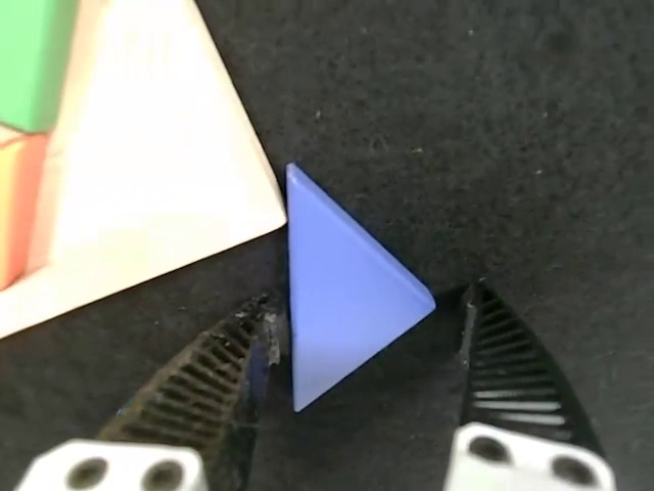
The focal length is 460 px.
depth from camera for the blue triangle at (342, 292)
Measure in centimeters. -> 11.2 cm
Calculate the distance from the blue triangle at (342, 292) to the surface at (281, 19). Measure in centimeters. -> 6.1 cm
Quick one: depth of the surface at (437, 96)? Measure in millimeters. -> 102 mm
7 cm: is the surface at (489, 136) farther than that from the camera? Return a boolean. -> true
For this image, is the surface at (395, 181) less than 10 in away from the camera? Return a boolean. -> true
